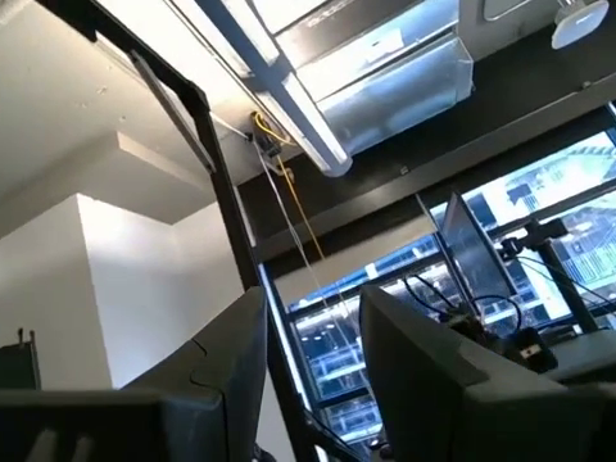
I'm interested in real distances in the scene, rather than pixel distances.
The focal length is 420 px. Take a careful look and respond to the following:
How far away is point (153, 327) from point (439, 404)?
11.137 feet

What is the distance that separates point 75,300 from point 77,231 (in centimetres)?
50.1

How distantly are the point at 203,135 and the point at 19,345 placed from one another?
1684 mm

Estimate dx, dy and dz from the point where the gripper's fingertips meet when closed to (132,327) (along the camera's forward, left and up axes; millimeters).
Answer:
(2846, 1291, -693)

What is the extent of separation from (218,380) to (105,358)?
302.5 cm

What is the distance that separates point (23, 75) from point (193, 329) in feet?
7.545

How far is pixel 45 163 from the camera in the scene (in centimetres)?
276.6

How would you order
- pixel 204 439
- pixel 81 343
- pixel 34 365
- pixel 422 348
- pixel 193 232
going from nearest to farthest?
pixel 204 439, pixel 422 348, pixel 34 365, pixel 81 343, pixel 193 232

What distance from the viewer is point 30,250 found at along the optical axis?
297.6 cm

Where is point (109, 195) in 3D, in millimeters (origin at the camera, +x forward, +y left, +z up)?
(3179, 1573, 280)

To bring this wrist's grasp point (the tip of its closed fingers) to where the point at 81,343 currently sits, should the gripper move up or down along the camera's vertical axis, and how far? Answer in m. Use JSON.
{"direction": "down", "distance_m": 0.746}

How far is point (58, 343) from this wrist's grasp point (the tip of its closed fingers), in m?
3.246

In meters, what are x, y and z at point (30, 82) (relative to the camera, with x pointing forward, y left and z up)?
(2.113, 1.493, 0.797)

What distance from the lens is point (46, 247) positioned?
294.2 centimetres

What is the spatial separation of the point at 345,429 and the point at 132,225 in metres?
2.649

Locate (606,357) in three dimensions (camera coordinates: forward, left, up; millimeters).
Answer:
(1084, -743, -316)

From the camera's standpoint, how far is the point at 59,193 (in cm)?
294.9

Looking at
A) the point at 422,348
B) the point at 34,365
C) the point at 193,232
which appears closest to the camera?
the point at 422,348

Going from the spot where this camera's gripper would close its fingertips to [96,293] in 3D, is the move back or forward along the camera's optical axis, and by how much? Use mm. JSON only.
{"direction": "forward", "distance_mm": 2670}

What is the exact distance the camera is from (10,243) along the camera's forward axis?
119.54 inches

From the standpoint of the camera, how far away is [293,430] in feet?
2.564

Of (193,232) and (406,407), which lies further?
(193,232)

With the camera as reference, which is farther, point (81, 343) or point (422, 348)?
point (81, 343)

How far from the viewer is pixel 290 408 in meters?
0.790

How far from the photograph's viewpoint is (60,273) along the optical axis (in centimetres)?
286.0

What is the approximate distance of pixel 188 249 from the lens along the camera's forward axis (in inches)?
147.04

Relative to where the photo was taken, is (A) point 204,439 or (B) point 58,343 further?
(B) point 58,343
